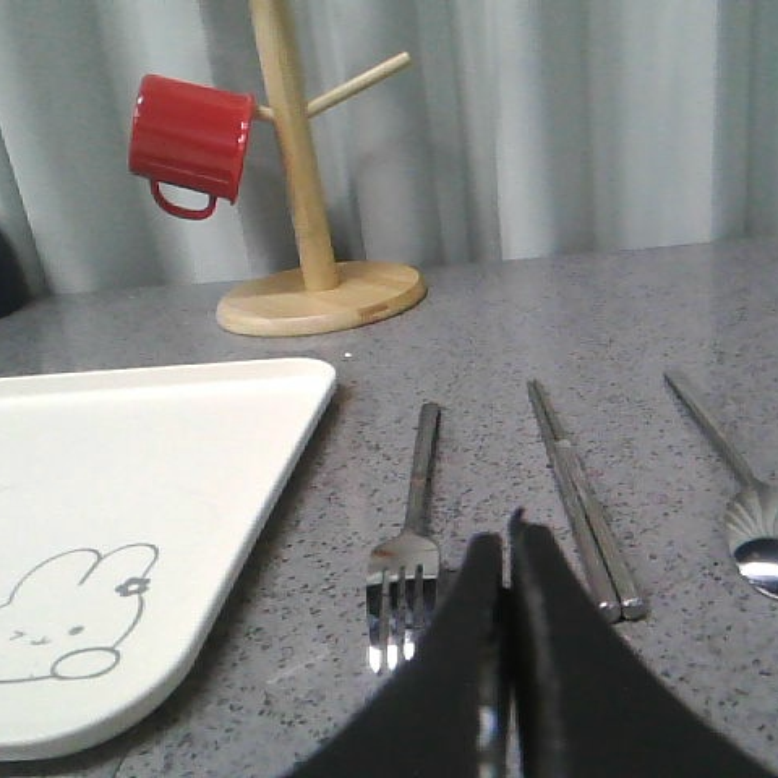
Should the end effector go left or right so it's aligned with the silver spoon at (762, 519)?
Right.
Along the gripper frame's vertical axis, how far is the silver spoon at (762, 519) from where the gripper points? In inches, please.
Down 3.0 in.
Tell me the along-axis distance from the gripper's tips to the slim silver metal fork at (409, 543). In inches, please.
Roughly 5.5 in.
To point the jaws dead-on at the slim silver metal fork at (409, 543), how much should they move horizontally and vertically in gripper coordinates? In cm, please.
Left 3.4 cm; down 8.2 cm.
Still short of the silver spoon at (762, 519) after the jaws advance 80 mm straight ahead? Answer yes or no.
Yes.
